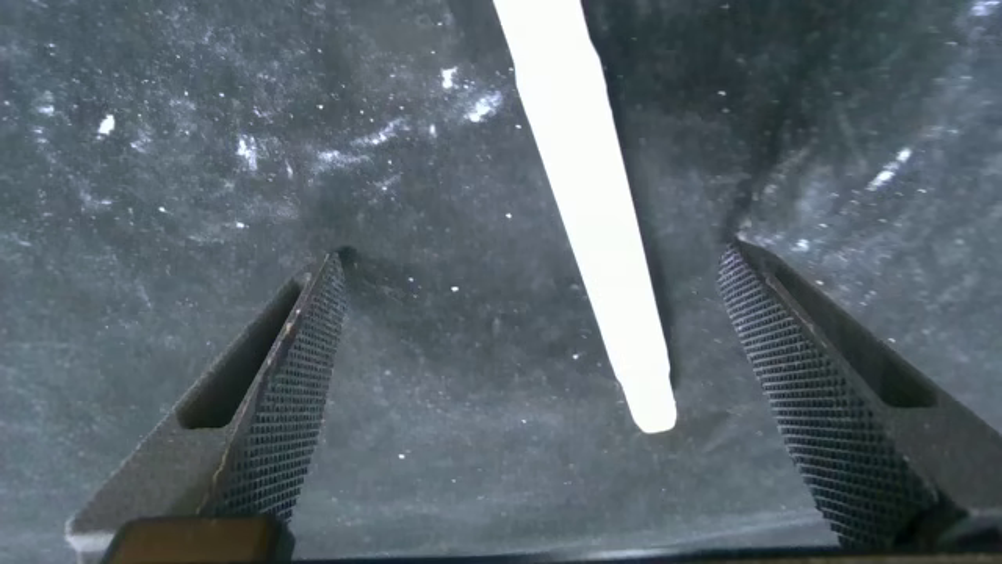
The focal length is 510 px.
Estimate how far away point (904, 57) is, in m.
0.105
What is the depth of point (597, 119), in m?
0.106
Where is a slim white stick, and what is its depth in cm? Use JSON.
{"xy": [558, 68], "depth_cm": 9.9}
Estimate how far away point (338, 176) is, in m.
0.115
